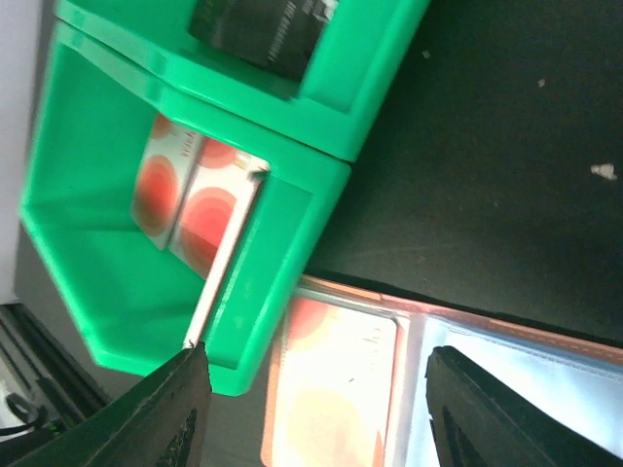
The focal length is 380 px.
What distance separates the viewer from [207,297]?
0.16m

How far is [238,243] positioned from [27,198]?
6.50 inches

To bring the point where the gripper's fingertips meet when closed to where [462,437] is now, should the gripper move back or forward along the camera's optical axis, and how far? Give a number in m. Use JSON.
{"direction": "back", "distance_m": 0.018}

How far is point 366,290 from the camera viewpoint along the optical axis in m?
0.17

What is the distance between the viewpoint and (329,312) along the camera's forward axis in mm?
169

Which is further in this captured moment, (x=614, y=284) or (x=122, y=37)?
(x=122, y=37)

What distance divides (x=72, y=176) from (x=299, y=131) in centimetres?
18.2

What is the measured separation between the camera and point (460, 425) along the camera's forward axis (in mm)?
75

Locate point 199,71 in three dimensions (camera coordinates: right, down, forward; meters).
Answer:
(-0.037, -0.056, 0.130)

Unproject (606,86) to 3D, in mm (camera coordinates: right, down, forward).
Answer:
(94, -47, 119)

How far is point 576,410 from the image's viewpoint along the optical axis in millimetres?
115

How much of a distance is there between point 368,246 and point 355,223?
1.3 cm

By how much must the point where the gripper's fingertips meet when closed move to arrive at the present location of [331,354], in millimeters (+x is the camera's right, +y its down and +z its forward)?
(8, 20, 72)

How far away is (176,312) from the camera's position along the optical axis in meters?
0.20

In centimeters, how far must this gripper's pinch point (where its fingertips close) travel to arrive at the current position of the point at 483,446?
4.1

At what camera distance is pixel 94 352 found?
0.16 m

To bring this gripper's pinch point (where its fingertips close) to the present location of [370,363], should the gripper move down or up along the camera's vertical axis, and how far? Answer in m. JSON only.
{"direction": "down", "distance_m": 0.020}

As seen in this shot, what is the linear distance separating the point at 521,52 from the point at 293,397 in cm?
17.2

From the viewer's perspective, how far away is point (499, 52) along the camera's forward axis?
13.9 centimetres

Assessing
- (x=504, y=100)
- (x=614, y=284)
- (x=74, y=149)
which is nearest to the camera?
(x=614, y=284)

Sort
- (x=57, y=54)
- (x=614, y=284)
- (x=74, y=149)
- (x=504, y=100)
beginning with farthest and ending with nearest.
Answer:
(x=74, y=149) > (x=57, y=54) > (x=504, y=100) > (x=614, y=284)

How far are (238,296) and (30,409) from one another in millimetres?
401

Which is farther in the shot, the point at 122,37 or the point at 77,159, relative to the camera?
the point at 77,159

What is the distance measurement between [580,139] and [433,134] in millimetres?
50

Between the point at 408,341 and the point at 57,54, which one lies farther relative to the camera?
the point at 57,54

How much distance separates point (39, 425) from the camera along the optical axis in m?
0.38

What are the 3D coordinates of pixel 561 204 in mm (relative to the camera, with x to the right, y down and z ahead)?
(84, -10, 125)
